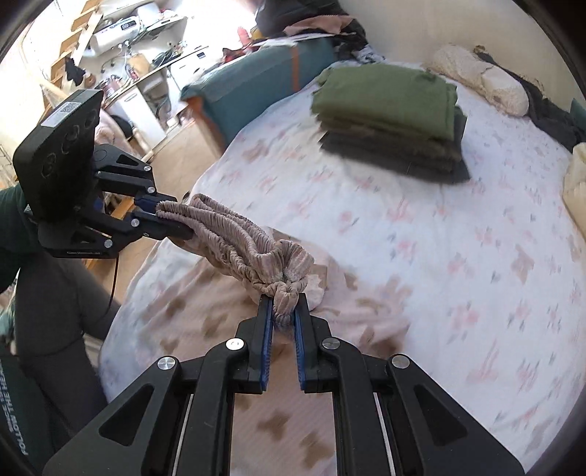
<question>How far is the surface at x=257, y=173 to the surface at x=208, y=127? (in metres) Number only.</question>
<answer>0.191</answer>
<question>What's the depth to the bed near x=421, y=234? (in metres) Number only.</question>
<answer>0.300</answer>
